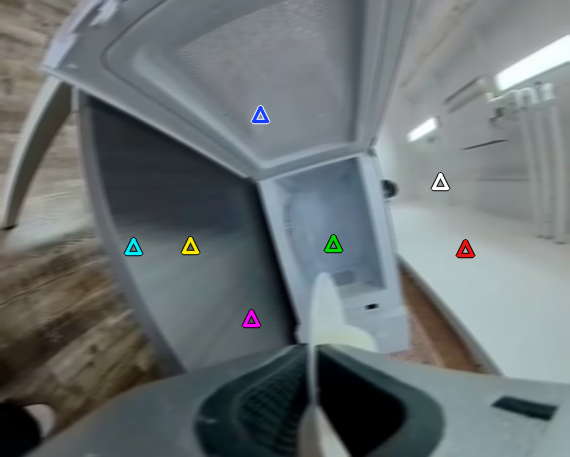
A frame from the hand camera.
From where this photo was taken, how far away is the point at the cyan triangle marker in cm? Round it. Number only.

15

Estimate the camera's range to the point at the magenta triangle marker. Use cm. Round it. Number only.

29

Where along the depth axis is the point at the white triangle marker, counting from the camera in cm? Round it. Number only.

316

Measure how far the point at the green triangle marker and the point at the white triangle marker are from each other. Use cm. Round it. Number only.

388

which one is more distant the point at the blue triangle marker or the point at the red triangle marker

point at the red triangle marker

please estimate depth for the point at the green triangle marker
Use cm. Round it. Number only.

65

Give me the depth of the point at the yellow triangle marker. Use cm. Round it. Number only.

21

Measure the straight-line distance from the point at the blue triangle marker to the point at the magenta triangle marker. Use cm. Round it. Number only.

28

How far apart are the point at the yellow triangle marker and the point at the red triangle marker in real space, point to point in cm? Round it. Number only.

205

